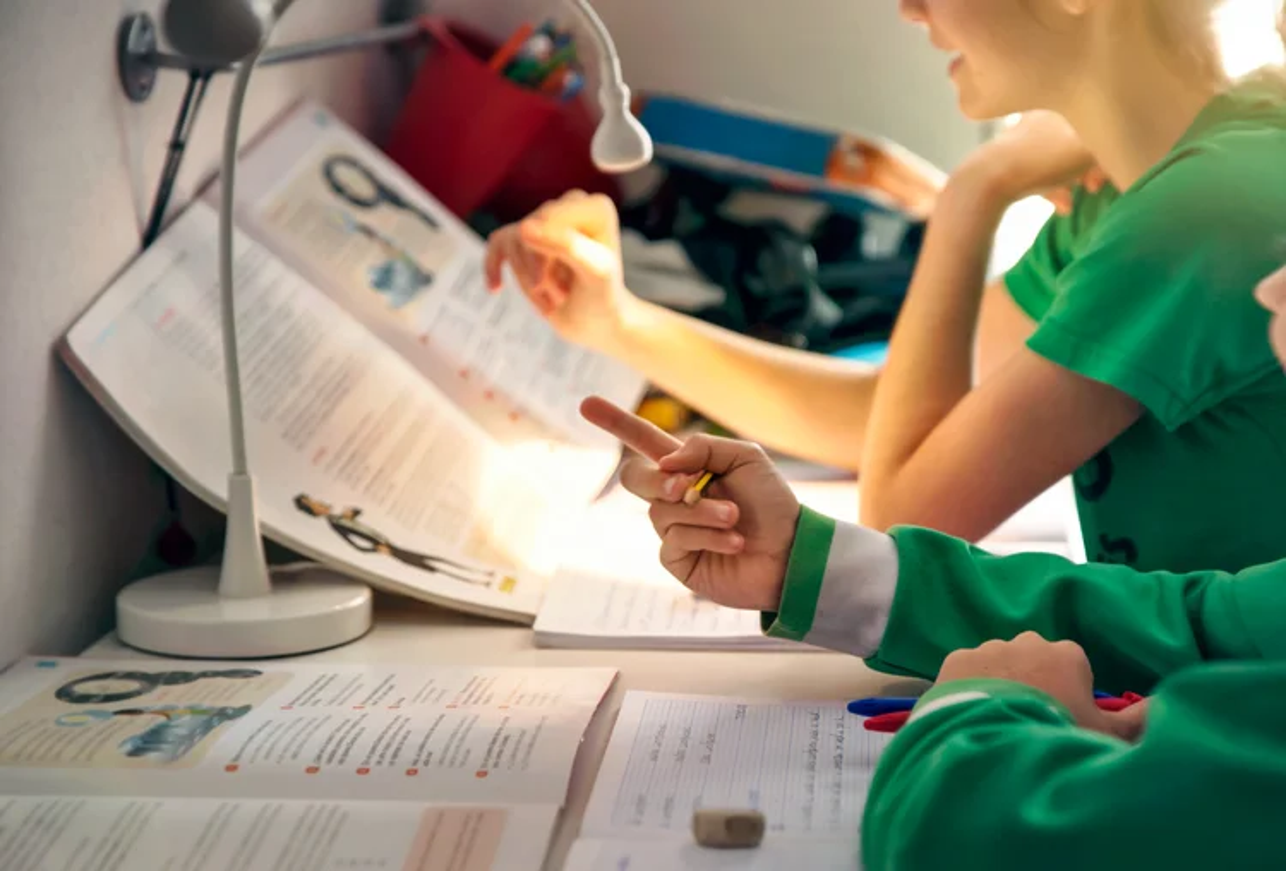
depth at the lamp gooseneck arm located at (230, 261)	1.28 m
